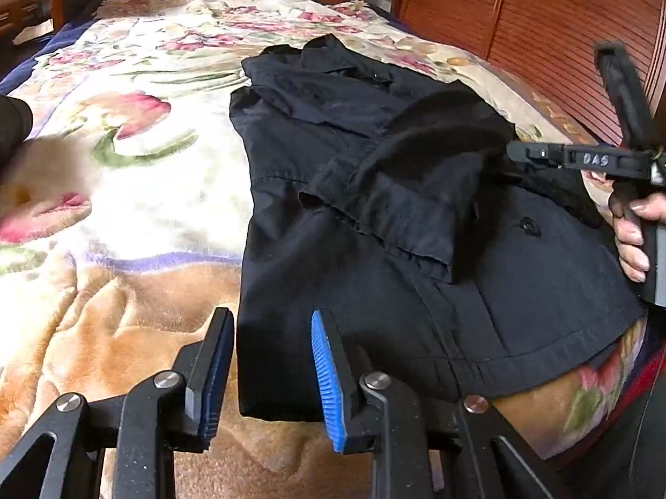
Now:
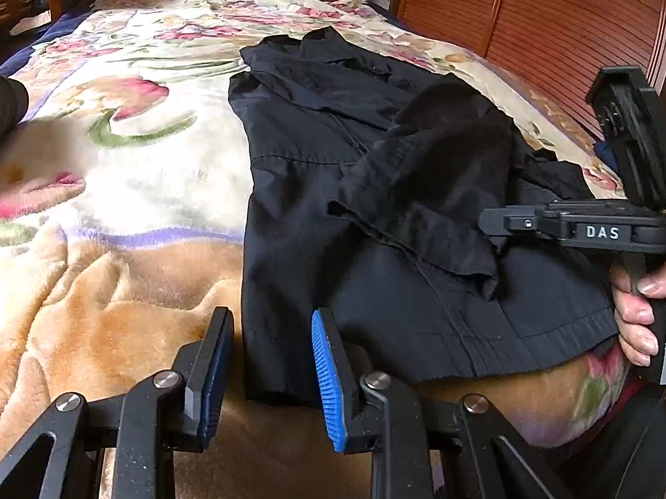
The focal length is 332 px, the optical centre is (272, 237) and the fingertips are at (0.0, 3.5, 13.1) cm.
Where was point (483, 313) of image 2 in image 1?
[475, 331]
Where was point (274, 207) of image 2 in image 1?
[273, 229]
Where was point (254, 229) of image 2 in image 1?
[253, 250]
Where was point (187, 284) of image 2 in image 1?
[189, 307]
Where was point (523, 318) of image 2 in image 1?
[514, 335]
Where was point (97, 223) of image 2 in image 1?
[104, 248]
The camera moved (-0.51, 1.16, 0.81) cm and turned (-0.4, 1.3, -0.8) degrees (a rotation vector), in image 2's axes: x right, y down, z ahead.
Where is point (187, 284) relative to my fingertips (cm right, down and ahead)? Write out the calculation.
In image 1: (189, 307)
Lens distortion: too large to triangulate
Depth by eye ≈ 14.5 cm
Right of the camera ≈ -3.9 cm
Down from the camera ≈ 2.1 cm
From the fingertips = (right, down, depth) − fingertips = (-3.9, 2.1, 14.5) − (0.0, 3.5, 13.1) = (-3.9, -1.4, 1.4) cm
Is that point where the fingertips would close? no
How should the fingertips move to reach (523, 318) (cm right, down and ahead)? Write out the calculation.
In image 1: (514, 335)
Lens distortion: too large to triangulate
Depth by eye ≈ 14.2 cm
Right of the camera ≈ 14.0 cm
Down from the camera ≈ 4.5 cm
From the fingertips = (right, down, depth) − fingertips = (14.0, 4.5, 14.2) − (0.0, 3.5, 13.1) = (14.0, 1.0, 1.1) cm
Is that point where the fingertips would close? no
